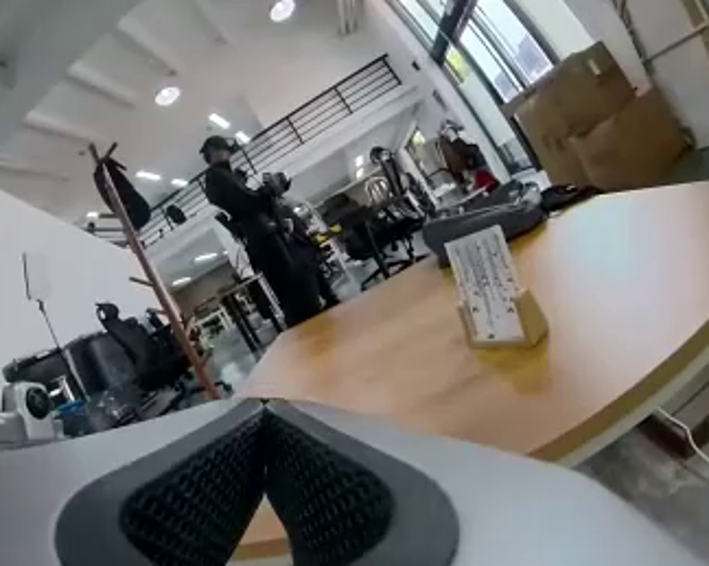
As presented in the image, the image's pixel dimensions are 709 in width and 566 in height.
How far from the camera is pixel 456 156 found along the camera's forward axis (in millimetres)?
5400

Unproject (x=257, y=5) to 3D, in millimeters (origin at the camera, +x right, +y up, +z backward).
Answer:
(-1388, 4628, -4205)

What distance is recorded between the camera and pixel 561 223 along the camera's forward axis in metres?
0.72

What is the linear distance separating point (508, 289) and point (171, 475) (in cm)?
40.6

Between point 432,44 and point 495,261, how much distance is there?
5944 mm

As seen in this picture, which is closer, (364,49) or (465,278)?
(465,278)

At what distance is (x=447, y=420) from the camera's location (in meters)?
0.35

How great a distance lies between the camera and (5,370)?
5.663 ft

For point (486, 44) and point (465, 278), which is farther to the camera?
point (486, 44)

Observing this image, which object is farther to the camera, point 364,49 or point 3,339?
point 364,49

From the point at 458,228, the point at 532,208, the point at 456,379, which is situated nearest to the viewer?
the point at 456,379

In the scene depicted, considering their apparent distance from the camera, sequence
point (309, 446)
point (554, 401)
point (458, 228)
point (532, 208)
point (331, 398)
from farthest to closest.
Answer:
point (458, 228), point (532, 208), point (331, 398), point (554, 401), point (309, 446)

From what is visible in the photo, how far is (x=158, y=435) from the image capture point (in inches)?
3.00

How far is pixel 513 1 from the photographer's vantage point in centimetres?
282.7

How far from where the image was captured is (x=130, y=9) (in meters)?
1.13

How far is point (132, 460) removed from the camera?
64 mm

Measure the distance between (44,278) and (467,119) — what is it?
614.8cm

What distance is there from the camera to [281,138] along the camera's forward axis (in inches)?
243.49

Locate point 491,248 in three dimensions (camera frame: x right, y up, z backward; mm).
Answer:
(168, 39, -408)

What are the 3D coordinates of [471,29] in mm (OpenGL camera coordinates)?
(1775, 3303, -3774)

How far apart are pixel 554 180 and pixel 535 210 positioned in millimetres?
2538

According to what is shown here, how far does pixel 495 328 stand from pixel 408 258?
2860mm

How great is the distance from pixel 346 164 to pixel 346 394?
20.906ft
